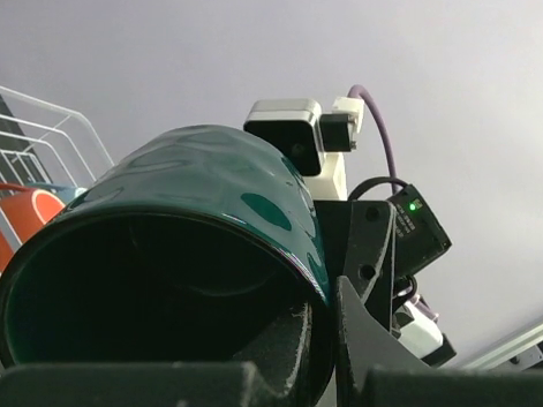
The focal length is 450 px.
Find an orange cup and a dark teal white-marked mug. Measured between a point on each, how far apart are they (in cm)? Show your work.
Orange cup: pixel (30, 206), depth: about 43.3 cm
Dark teal white-marked mug: pixel (168, 263), depth: about 17.5 cm
Difference across the image: about 23.2 cm
Depth difference = 43.3 - 17.5 = 25.8 cm
Total distance = sqrt(difference across the image^2 + depth difference^2) = sqrt(23.2^2 + 25.8^2) = 34.7 cm
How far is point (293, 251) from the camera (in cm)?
11.3
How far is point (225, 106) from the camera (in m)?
0.796
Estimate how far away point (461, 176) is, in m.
0.825
